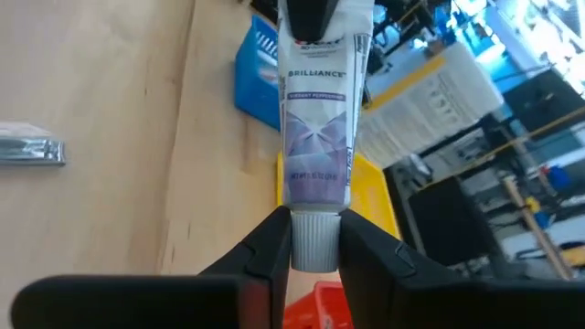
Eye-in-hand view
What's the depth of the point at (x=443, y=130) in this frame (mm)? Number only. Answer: 419
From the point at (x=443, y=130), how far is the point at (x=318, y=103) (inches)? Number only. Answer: 15.3
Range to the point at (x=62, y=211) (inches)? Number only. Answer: 6.8
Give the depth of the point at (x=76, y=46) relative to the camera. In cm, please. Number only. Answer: 23.1
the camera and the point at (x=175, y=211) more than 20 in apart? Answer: no
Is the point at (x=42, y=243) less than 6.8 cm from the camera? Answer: no
